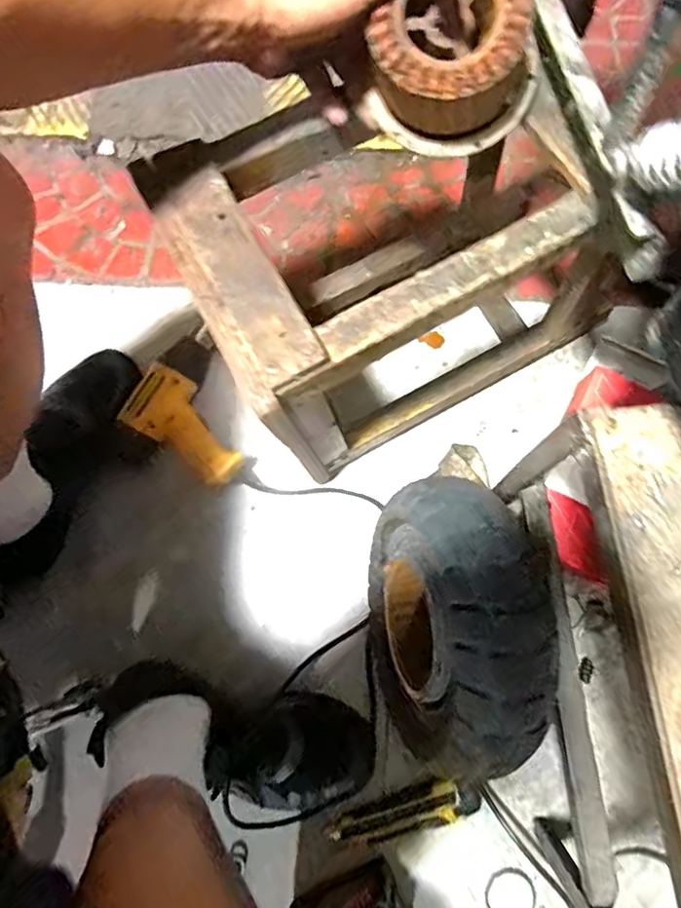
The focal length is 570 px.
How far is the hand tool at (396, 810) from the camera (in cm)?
59.1
